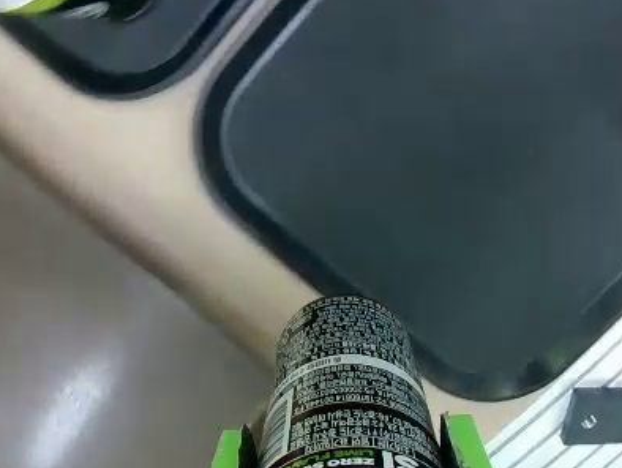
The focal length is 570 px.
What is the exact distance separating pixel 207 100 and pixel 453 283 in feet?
0.569

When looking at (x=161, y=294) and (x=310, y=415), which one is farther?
(x=161, y=294)

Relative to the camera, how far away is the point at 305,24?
28.8 centimetres

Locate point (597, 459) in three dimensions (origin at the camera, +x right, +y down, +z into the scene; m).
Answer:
(0.310, 0.237, 0.526)

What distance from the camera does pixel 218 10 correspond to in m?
0.287

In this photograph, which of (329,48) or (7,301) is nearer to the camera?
(329,48)

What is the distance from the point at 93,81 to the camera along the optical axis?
29.9 centimetres

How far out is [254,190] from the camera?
1.032 ft

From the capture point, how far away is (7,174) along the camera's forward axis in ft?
1.046

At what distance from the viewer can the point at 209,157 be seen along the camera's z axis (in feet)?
1.007

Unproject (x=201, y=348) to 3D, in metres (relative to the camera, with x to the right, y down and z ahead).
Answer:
(-0.069, 0.070, 0.344)

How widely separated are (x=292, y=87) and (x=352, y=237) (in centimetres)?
8.9

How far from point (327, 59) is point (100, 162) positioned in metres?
0.141

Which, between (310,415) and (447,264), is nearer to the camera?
(310,415)

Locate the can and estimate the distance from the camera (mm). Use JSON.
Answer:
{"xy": [341, 422], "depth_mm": 119}

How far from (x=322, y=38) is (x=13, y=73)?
184mm

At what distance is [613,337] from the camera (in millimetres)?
488

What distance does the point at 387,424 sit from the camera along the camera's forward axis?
0.389 feet
